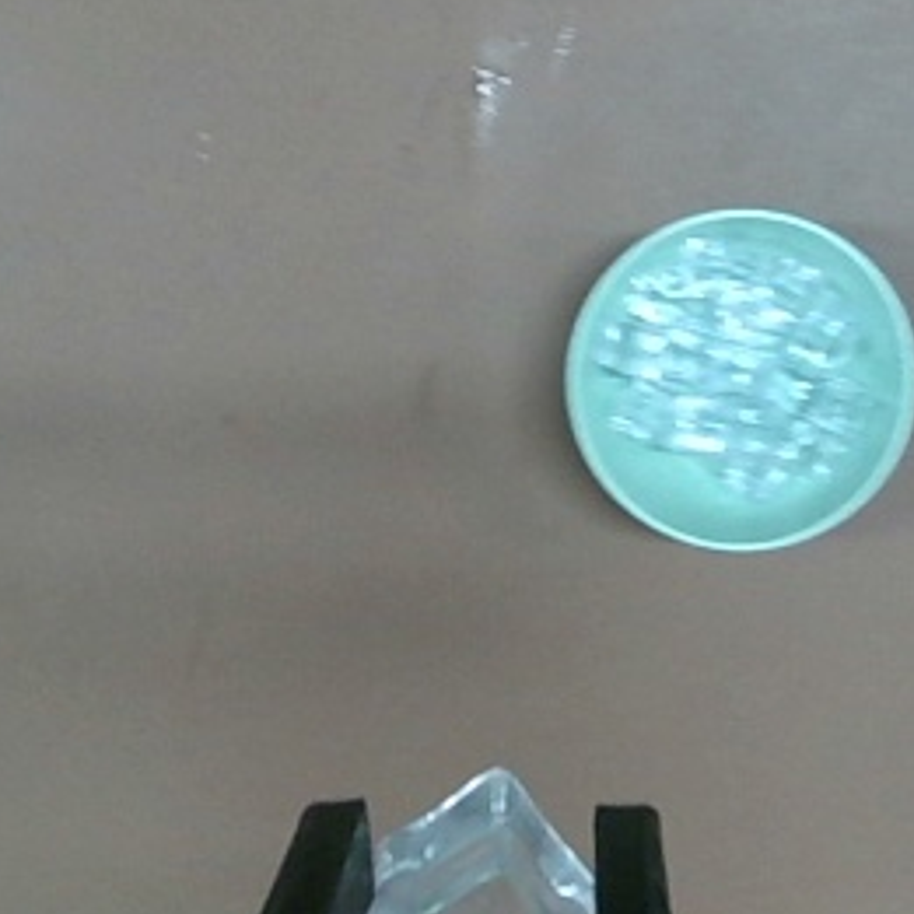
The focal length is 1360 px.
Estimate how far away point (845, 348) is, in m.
0.553
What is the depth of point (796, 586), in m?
0.592
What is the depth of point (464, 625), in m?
0.602
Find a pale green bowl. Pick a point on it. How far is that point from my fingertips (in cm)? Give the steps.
Where the fingertips would meet: pixel (478, 877), depth ≈ 16.4 cm
Pale green bowl: pixel (656, 485), depth ≈ 56.3 cm
Ahead = object depth - fingertip depth = 56.3 - 16.4 = 39.9 cm
Right of the fingertips ≈ 4.7 cm
Down from the fingertips ≈ -1.8 cm
Distance = √(ahead² + right² + down²) = √(39.9² + 4.7² + (-1.8)²) = 40.2 cm
